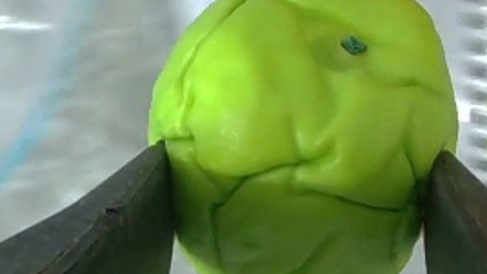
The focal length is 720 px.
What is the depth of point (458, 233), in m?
0.105
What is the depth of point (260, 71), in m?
0.127
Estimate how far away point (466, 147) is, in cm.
28.4
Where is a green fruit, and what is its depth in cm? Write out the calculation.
Position in the image: (304, 107)
Endpoints: (166, 145), (453, 145)
Apparent size = 453 − 166 = 287 px
True size ≈ 5.5 cm
Depth = focal length × true size ÷ apparent size = 720 × 5.5 ÷ 287 = 13.8 cm
